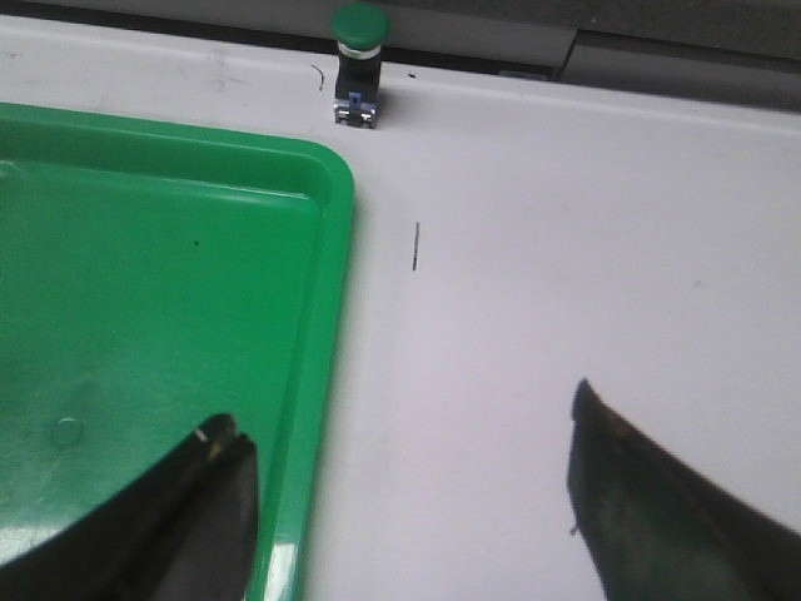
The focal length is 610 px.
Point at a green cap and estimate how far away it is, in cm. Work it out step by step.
Position in the image: (359, 24)
Edge pixels: (332, 25), (388, 25)
Span in the image = 388 - 332 = 56 px
Actual span ~ 3.5 cm
Distance from the camera = focal length * actual span / span in the image = 610 * 3.5 / 56 = 38.1 cm
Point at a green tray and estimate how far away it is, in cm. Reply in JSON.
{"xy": [173, 256], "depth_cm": 37.8}
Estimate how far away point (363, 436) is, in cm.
33.7
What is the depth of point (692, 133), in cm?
47.6
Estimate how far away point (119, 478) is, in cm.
31.4
